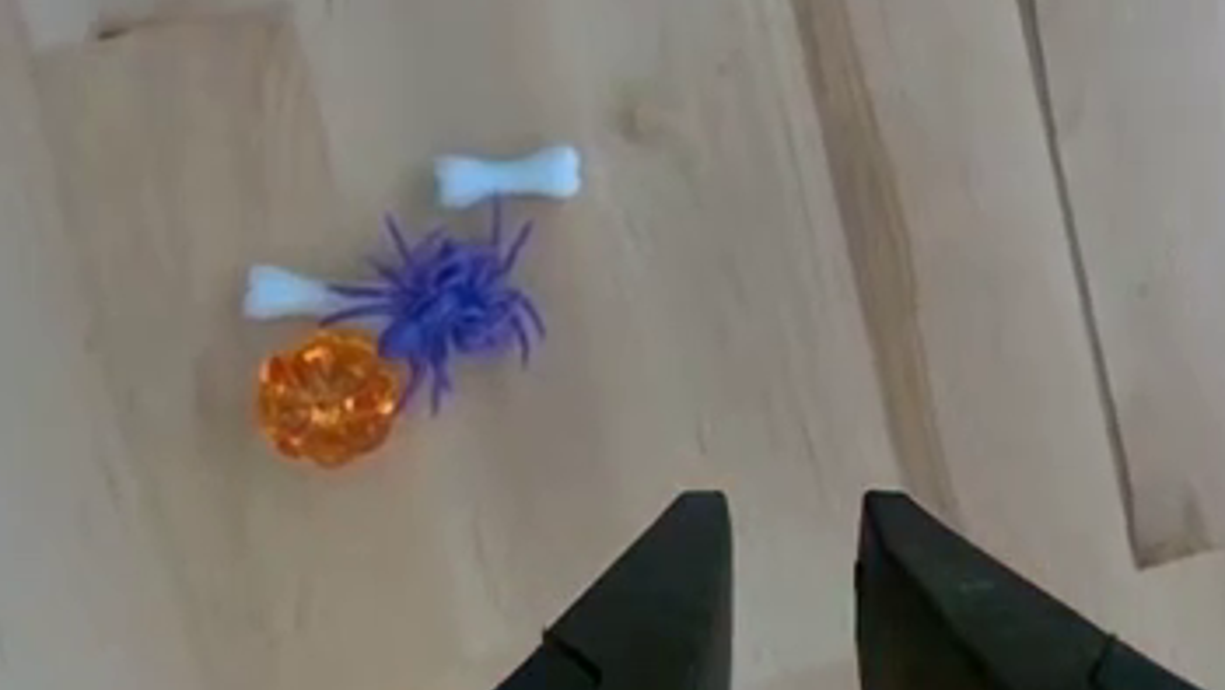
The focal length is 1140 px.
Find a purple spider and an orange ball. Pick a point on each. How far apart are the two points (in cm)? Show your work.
Purple spider: at (446, 295), depth ≈ 19.8 cm
Orange ball: at (330, 397), depth ≈ 19.2 cm
Difference across the image ≈ 2.5 cm
Depth difference = 19.8 - 19.2 = 0.6 cm
Straight-line distance = √(difference across the image² + depth difference²) = √(2.5² + 0.6²) = 2.6 cm
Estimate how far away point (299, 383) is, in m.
0.192
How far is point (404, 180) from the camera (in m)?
0.201
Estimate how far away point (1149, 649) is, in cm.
22.9
